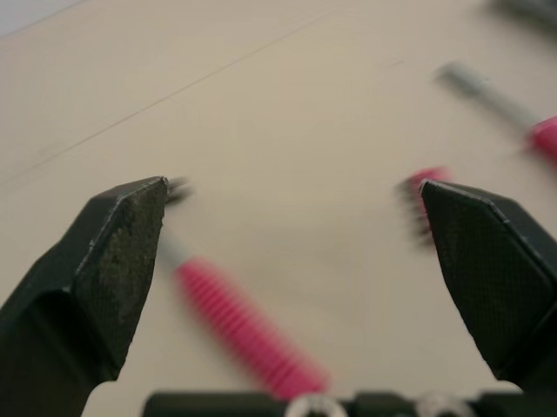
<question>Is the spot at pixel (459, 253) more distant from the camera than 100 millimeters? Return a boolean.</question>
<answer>False</answer>
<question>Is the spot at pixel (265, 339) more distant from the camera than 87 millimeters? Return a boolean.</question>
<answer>True</answer>
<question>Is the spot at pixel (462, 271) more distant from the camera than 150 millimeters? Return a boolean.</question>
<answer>False</answer>
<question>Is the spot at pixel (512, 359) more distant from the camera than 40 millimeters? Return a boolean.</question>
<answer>True</answer>
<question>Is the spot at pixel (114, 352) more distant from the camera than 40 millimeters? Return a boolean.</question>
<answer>True</answer>
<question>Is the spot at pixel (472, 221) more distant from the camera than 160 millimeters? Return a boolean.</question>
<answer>False</answer>
